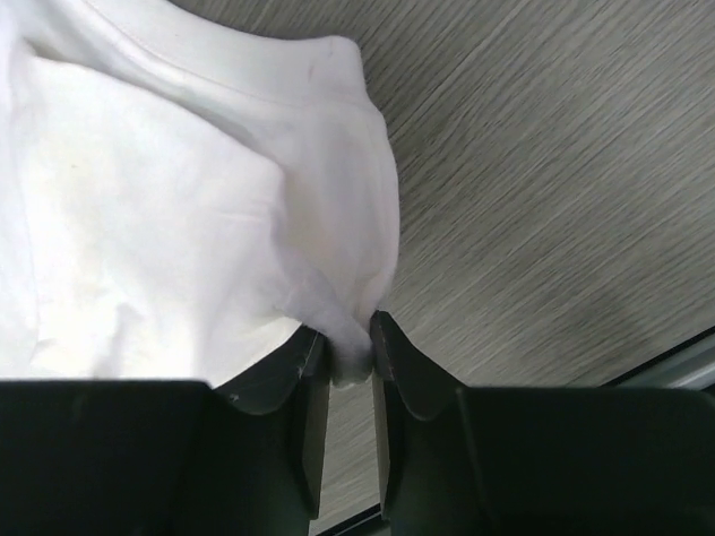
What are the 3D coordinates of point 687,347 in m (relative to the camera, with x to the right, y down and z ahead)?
(0.147, 0.036, 0.196)

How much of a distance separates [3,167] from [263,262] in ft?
0.451

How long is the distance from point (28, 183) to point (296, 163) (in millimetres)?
139

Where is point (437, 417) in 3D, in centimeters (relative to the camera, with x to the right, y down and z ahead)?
(0.8, 1.4, 4.2)

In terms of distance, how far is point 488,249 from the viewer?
7.53 inches

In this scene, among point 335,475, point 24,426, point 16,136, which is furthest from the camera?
point 335,475

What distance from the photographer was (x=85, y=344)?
9.91 inches

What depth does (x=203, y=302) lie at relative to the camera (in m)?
0.220

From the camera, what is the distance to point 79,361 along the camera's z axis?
257 mm

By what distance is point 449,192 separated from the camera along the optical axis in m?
0.183

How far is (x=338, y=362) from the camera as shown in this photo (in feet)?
0.431

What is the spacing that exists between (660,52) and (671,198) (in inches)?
2.11

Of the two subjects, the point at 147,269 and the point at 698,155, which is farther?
the point at 147,269

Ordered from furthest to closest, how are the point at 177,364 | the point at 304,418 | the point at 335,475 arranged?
the point at 335,475, the point at 177,364, the point at 304,418

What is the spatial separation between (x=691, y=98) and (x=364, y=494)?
26.6 centimetres

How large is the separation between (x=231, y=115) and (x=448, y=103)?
0.087 meters

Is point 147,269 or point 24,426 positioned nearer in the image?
point 24,426

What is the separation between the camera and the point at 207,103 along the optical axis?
0.586ft

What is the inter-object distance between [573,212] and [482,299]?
0.054 m

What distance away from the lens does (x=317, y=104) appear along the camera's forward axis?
171 millimetres

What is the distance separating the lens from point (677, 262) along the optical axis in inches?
7.05

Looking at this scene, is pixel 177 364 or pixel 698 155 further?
pixel 177 364

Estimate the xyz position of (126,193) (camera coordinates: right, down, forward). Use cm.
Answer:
(-10.8, -3.5, 20.5)
